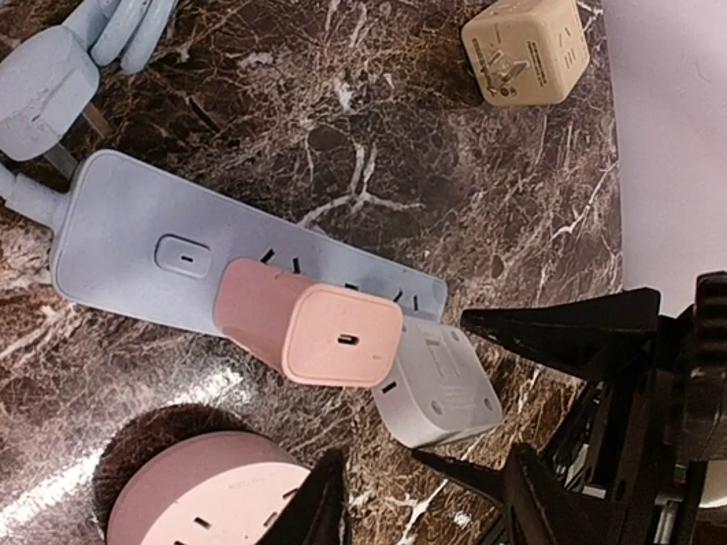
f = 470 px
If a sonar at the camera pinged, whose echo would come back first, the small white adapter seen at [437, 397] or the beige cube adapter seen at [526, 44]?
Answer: the small white adapter
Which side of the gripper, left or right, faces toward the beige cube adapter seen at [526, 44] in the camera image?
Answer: right
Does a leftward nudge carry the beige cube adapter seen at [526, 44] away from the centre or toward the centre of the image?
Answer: toward the centre
